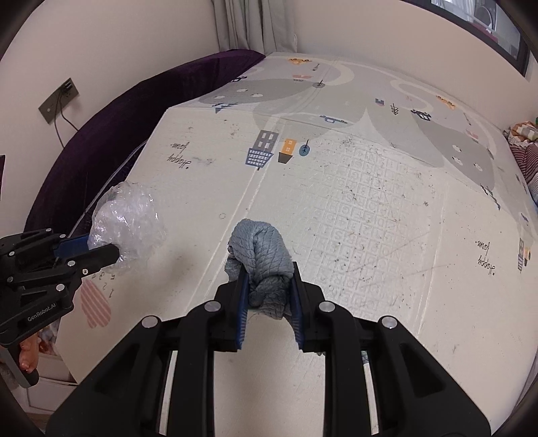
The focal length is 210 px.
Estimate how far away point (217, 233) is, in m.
0.381
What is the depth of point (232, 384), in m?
0.245
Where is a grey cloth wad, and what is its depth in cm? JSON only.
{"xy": [261, 255], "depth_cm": 11.4}
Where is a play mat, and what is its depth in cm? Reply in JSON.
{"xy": [370, 235], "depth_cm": 34.5}
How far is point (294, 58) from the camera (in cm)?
85.3
